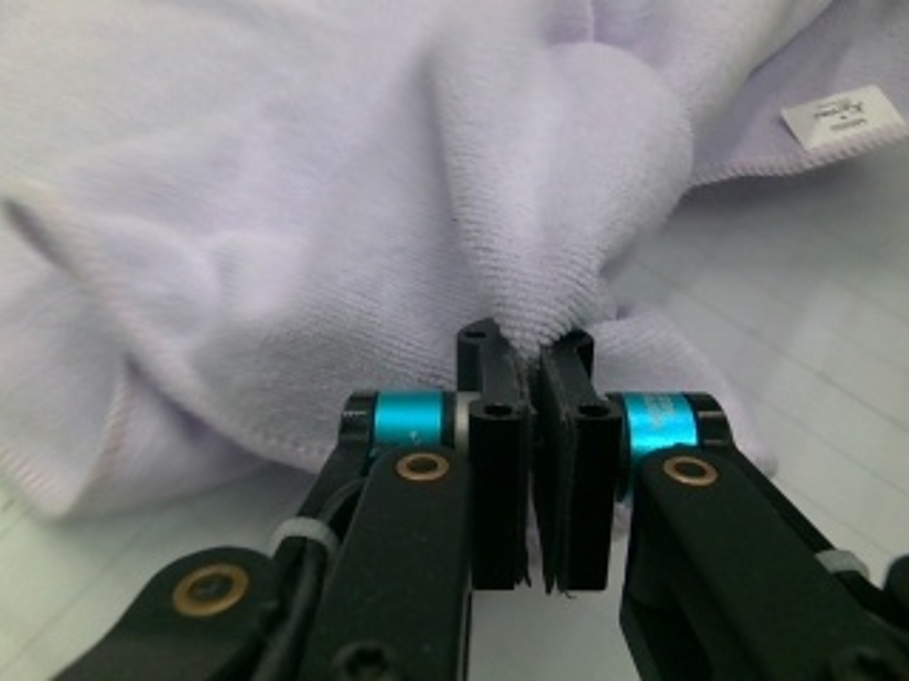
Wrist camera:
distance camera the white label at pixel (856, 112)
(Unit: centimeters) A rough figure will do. 19
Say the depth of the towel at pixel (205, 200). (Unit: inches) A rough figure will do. 7
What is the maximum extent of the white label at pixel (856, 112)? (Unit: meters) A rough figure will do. 0.03
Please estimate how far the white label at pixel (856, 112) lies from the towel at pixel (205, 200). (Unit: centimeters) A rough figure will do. 20
